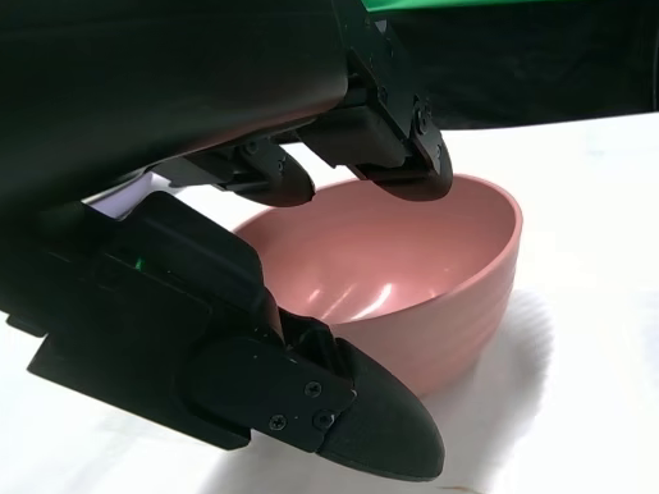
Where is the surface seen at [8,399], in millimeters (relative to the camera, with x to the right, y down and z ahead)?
(-146, 70, 239)

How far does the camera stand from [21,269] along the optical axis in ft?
0.24

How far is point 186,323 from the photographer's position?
83 mm

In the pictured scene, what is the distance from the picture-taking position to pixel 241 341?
3.39 inches

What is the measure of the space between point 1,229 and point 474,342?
0.13 m

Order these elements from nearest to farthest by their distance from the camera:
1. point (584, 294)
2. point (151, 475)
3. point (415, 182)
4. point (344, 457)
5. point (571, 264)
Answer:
point (344, 457) < point (415, 182) < point (151, 475) < point (584, 294) < point (571, 264)

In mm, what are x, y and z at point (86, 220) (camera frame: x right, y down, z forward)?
(-38, -4, 81)

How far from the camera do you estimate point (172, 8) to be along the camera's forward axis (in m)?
0.06

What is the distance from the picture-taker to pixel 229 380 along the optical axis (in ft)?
0.29

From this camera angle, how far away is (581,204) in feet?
0.95

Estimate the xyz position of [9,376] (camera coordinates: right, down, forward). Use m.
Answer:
(-0.156, 0.063, 0.257)

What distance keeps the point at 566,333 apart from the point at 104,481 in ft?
0.58

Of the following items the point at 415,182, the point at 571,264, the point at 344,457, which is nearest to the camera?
the point at 344,457

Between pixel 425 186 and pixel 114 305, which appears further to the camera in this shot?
pixel 425 186

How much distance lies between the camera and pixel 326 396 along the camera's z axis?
0.307 ft

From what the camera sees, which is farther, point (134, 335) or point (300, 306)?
point (300, 306)

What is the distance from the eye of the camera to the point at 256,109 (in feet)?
0.24

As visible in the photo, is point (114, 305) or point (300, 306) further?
point (300, 306)

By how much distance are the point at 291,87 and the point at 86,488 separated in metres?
0.17

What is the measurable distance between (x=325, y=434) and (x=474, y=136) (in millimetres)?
399

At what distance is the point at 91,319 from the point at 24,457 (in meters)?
0.17

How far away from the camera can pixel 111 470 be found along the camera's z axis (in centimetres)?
18.6

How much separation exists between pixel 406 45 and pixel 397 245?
0.64m
